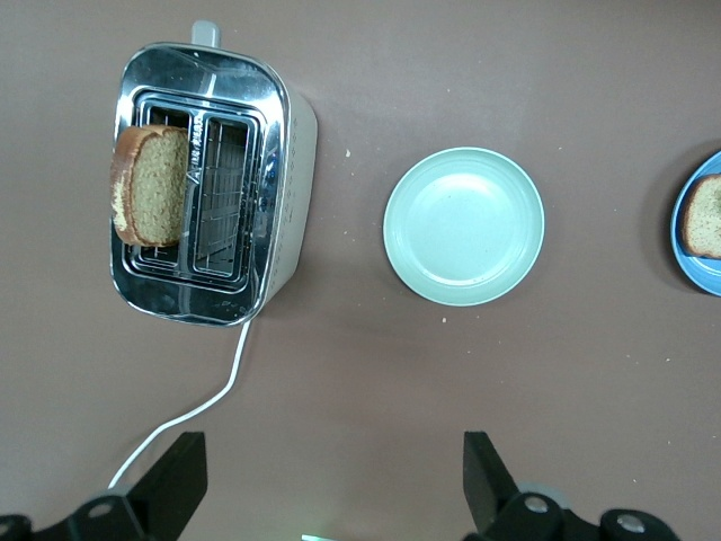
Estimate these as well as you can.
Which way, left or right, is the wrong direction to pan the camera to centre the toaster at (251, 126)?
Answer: Right
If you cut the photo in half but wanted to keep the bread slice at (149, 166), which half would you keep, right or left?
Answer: Left
